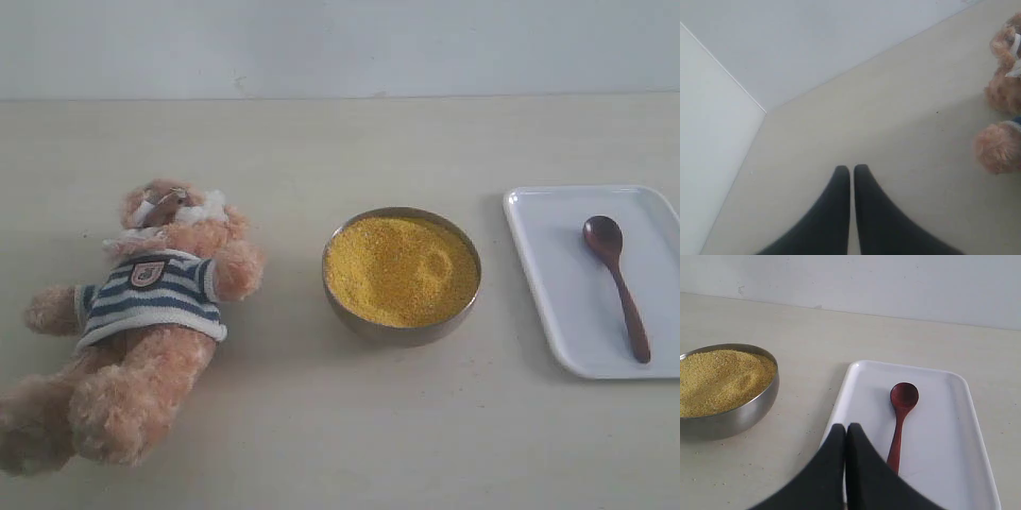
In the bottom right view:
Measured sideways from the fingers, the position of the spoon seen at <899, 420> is 0.071 metres right.
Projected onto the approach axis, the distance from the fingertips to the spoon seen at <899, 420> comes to 0.210 metres.
